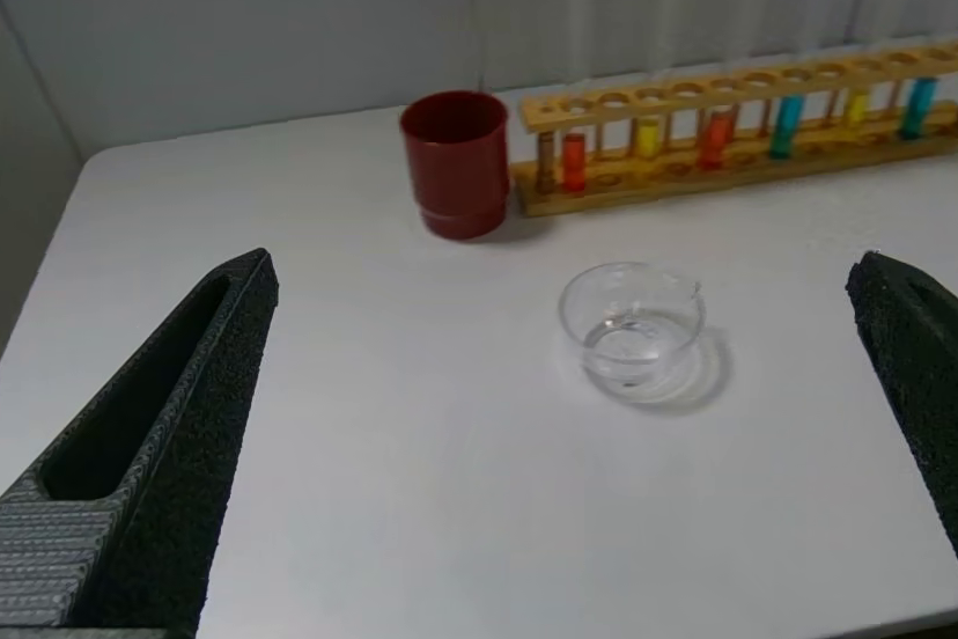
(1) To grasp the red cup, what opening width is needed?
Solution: 2.8 inches
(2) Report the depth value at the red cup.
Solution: 23.0 inches
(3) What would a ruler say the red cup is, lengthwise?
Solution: 4.4 inches
